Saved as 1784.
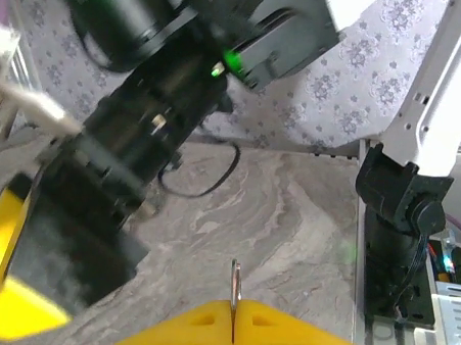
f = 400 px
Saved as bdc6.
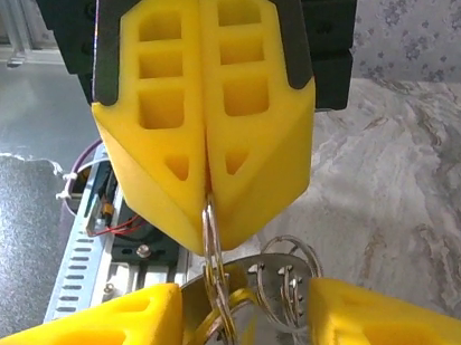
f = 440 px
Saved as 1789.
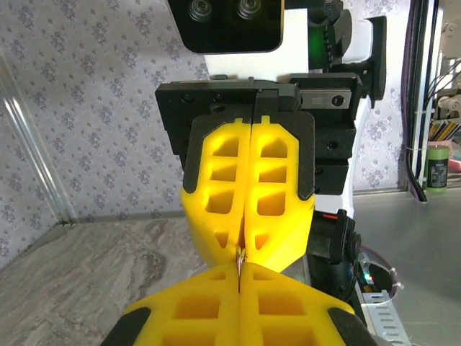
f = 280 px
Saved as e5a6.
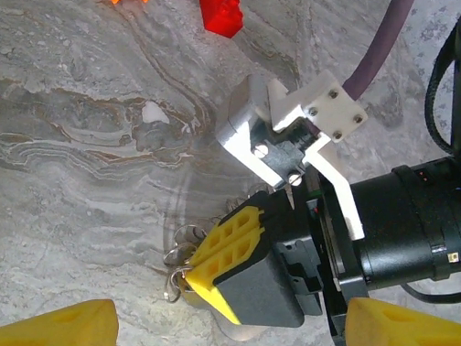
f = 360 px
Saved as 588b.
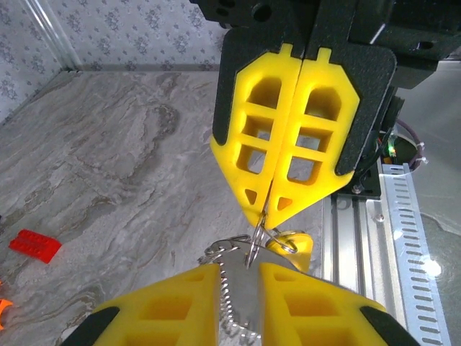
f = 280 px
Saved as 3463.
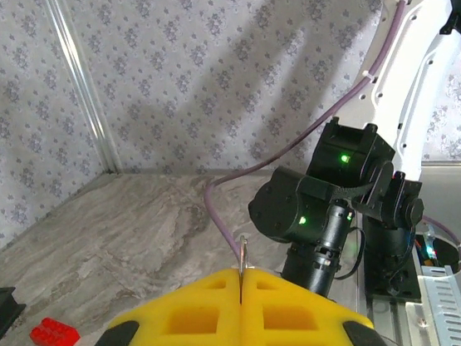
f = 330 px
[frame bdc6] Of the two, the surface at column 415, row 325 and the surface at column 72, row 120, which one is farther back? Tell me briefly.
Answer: I think the surface at column 72, row 120.
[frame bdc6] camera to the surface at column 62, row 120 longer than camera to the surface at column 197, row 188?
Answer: yes
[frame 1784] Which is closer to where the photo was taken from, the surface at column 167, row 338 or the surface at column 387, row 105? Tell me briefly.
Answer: The surface at column 167, row 338, it seems.
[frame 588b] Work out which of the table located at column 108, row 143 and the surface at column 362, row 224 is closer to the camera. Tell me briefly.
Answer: It's the surface at column 362, row 224.
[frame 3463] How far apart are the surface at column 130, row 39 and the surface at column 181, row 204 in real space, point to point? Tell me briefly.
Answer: Close to 44.7 cm.
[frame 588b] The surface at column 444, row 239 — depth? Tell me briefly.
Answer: Roughly 35.9 cm from the viewpoint.
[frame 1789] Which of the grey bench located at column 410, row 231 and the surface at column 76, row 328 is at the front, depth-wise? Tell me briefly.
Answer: The surface at column 76, row 328 sits closer.
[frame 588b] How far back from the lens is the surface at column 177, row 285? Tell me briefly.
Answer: About 7.4 cm from the camera.
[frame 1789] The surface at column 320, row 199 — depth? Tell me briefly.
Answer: I'd estimate 42.0 cm.
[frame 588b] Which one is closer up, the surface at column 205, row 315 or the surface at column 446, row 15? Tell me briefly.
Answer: Closer: the surface at column 205, row 315
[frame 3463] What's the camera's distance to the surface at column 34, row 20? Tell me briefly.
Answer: It's 80.2 cm away.
